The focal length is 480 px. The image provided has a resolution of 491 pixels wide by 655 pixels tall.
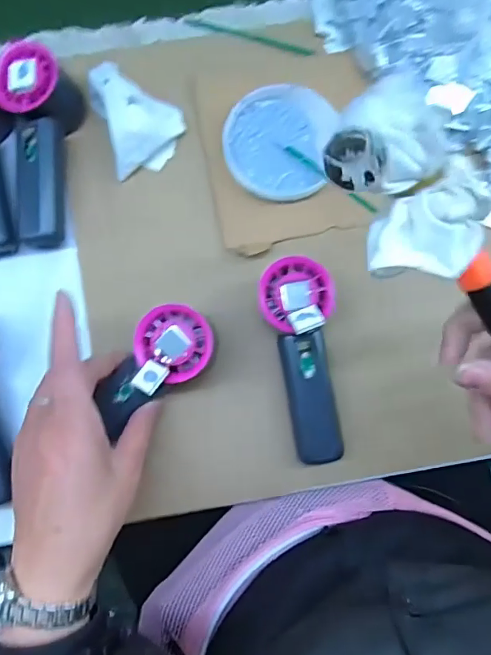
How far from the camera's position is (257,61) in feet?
1.434

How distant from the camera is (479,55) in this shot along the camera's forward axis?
0.400 m

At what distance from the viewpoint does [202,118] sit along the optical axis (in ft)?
1.397

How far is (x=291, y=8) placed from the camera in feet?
1.480

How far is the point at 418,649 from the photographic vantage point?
0.677ft

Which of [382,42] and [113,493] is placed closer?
[113,493]

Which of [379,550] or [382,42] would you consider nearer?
[379,550]

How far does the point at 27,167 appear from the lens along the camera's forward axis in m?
0.386

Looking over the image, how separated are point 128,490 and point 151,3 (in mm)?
746

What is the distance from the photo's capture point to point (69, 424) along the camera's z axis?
29.2 cm

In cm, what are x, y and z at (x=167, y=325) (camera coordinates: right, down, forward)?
(-5.8, -0.2, 34.9)

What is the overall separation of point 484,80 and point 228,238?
0.832 feet

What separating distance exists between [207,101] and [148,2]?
442 mm

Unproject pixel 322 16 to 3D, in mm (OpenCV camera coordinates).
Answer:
(71, -290, 442)

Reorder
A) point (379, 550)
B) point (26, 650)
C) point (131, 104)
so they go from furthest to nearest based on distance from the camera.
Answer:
point (131, 104), point (379, 550), point (26, 650)

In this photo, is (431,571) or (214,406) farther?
(214,406)

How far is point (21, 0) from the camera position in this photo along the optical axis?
2.089ft

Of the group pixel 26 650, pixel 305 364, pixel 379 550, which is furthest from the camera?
pixel 305 364

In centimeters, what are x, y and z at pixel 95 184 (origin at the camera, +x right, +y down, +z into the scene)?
(-13.4, -12.8, 42.4)

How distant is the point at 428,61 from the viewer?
0.409 meters

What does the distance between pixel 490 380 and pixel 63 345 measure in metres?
0.256

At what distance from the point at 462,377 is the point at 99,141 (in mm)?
359

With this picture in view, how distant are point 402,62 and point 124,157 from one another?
25.4 centimetres
